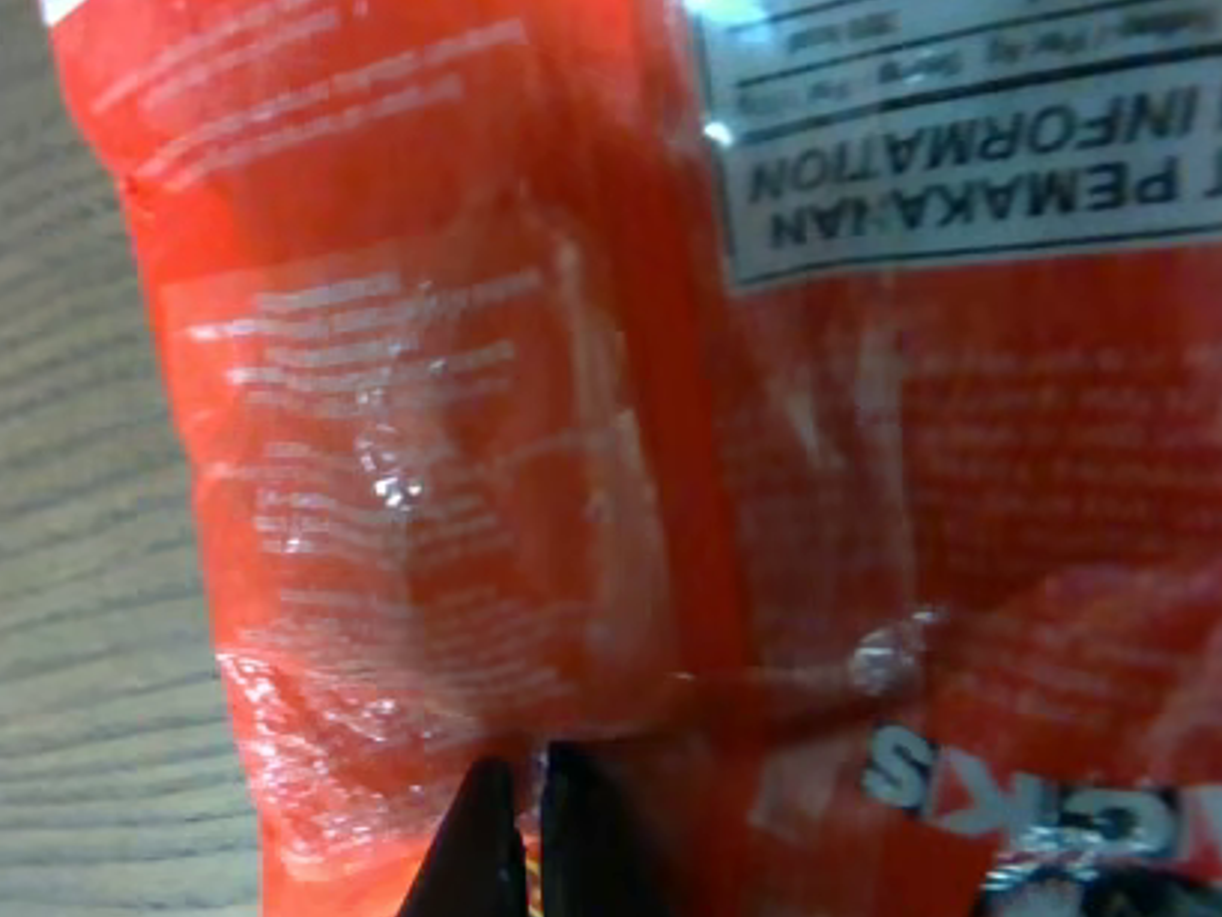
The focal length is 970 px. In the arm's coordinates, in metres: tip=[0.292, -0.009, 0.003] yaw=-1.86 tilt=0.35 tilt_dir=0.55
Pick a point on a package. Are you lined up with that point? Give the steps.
Package: pixel (769, 297)
Where the gripper would land: (548, 760)
Gap right in the picture ≈ 0.022 m
Gap up in the picture ≈ 0.053 m
Picture right, in the arm's axes = (cos(yaw), sin(yaw)) = (cos(-1.86), sin(-1.86)) = (-0.285, -0.958)
Picture up, in the arm's axes = (-sin(yaw), cos(yaw)) = (0.958, -0.285)
Move = gap right × picture right + gap up × picture up = 0.022 × (-0.285, -0.958) + 0.053 × (0.958, -0.285) = (0.045, -0.036) m
Target = tip + move = (0.292, -0.009) + (0.045, -0.036) = (0.337, -0.045) m
Length of the move = √(0.045² + (-0.036)²) = 0.058 m
Lined up (within 0.02 m)? 0.058 ≥ 0.02, so no
